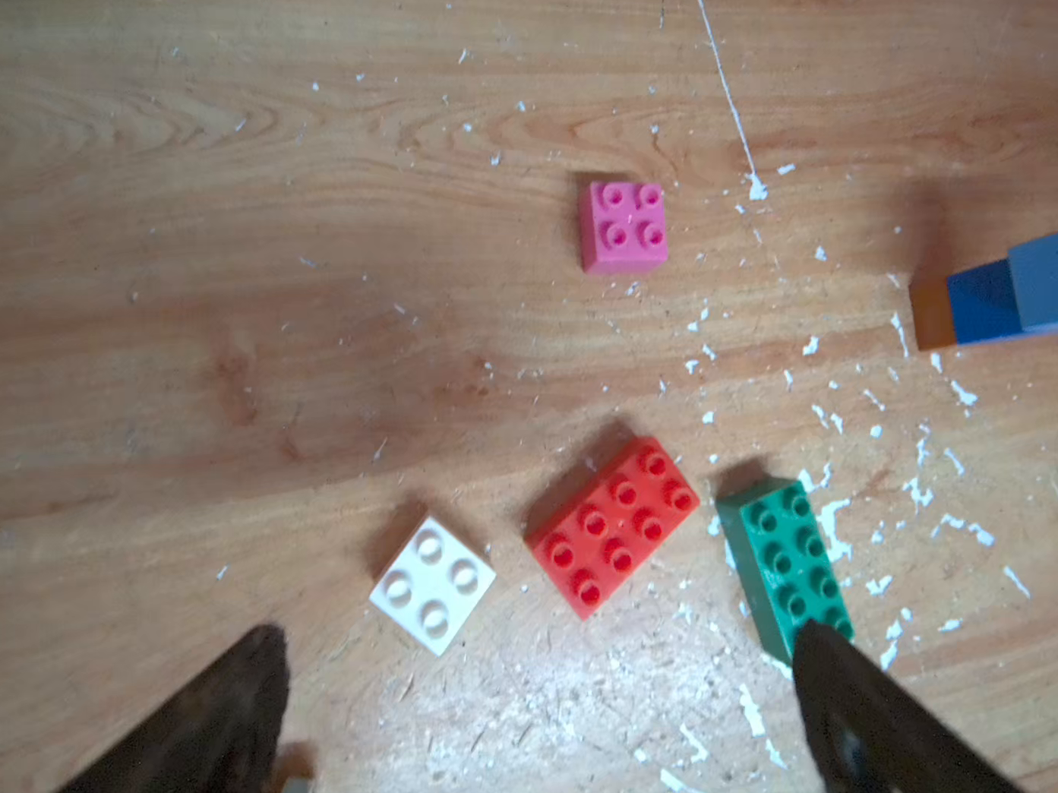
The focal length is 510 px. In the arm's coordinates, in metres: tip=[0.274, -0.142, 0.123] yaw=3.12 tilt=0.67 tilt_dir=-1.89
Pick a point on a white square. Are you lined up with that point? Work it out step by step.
White square: pixel (431, 588)
Going straight down, the gripper lands at: (476, 555)
Offset right in the picture ≈ -0.016 m
Offset up in the picture ≈ -0.009 m
Picture right, in the arm's axes = (cos(yaw), sin(yaw)) = (cos(3.12), sin(3.12)) = (-1.000, 0.022)
Picture up, in the arm's axes = (-sin(yaw), cos(yaw)) = (-0.022, -1.000)
Move = offset right * picture right + offset up * picture up = -0.016 * (-1.000, 0.022) + (-0.009) * (-0.022, -1.000) = (0.016, 0.009) m
Goal = tip + move = (0.274, -0.142) + (0.016, 0.009) = (0.290, -0.133) m
Distance to move = sqrt(0.016^2 + 0.009^2) = 0.018 m
Lined up (within 0.02 m)? 0.018 < 0.02, so yes
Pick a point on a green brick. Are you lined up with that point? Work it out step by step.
Green brick: pixel (771, 528)
Going straight down, the gripper lands at: (476, 555)
Offset right in the picture ≈ 0.117 m
Offset up in the picture ≈ 0.006 m
Picture right, in the arm's axes = (cos(yaw), sin(yaw)) = (cos(3.12), sin(3.12)) = (-1.000, 0.022)
Picture up, in the arm's axes = (-sin(yaw), cos(yaw)) = (-0.022, -1.000)
Move = offset right * picture right + offset up * picture up = 0.117 * (-1.000, 0.022) + 0.006 * (-0.022, -1.000) = (-0.117, -0.003) m
Goal = tip + move = (0.274, -0.142) + (-0.117, -0.003) = (0.157, -0.145) m
Distance to move = sqrt((-0.117)^2 + (-0.003)^2) = 0.117 m
Lined up (within 0.02 m)? 0.117 >= 0.02, so no
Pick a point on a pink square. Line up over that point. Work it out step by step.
Pink square: pixel (624, 217)
Going straight down, the gripper lands at: (476, 555)
Offset right in the picture ≈ 0.059 m
Offset up in the picture ≈ 0.124 m
Picture right, in the arm's axes = (cos(yaw), sin(yaw)) = (cos(3.12), sin(3.12)) = (-1.000, 0.022)
Picture up, in the arm's axes = (-sin(yaw), cos(yaw)) = (-0.022, -1.000)
Move = offset right * picture right + offset up * picture up = 0.059 * (-1.000, 0.022) + 0.124 * (-0.022, -1.000) = (-0.062, -0.123) m
Goal = tip + move = (0.274, -0.142) + (-0.062, -0.123) = (0.212, -0.265) m
Distance to move = sqrt((-0.062)^2 + (-0.123)^2) = 0.138 m
Already lined up (within 0.02 m)? 0.138 >= 0.02, so no
